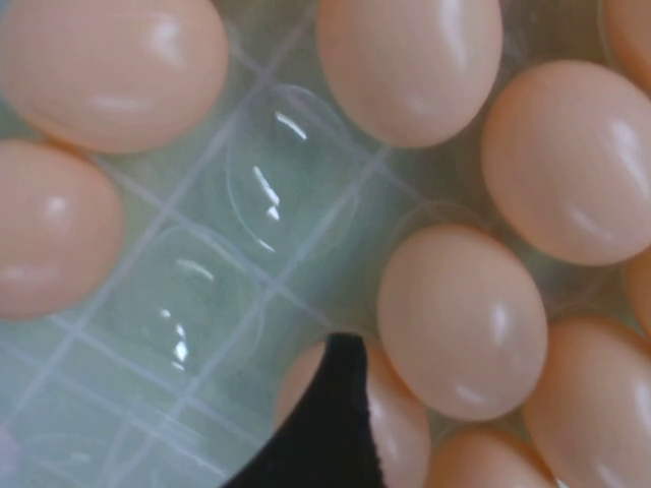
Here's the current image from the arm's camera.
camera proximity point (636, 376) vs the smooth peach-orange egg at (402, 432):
The smooth peach-orange egg at (402, 432).
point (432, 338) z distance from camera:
16 cm.
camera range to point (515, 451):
18 cm.
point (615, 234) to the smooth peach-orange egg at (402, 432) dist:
9 cm.
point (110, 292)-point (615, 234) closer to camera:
Point (615, 234).
